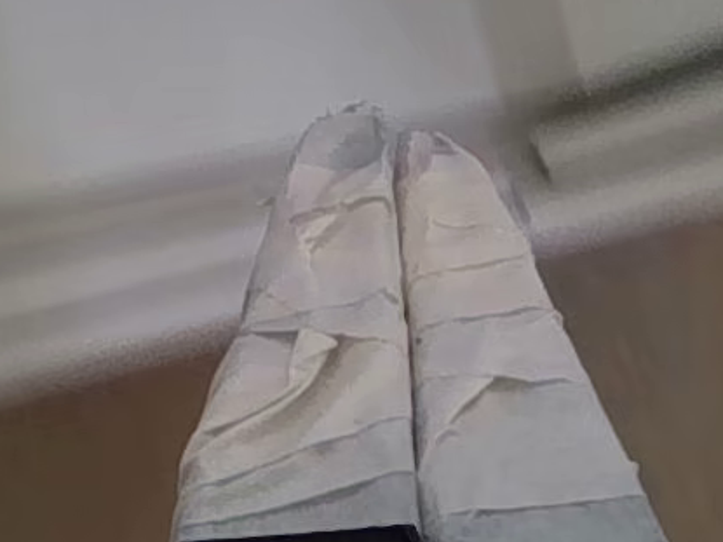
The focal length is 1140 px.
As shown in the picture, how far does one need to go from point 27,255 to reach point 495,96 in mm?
394

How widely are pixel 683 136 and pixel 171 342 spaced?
1.158 feet

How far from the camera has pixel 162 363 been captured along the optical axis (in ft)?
2.598

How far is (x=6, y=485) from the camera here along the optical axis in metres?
0.725

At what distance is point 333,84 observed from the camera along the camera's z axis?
2.675 ft

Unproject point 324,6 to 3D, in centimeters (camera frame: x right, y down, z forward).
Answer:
(-2.8, -19.5, 82.3)

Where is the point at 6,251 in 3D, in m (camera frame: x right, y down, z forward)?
(-0.218, -0.012, 0.677)

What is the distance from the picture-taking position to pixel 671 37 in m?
0.760

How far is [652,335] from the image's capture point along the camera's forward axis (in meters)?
1.070

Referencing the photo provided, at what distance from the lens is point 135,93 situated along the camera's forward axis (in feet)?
2.412

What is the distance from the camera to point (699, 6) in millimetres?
737

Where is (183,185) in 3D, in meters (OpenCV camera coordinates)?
(-0.119, -0.057, 0.745)

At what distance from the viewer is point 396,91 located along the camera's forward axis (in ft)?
2.759

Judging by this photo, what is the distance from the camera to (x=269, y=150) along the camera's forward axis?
780 millimetres

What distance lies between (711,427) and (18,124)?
0.701 m
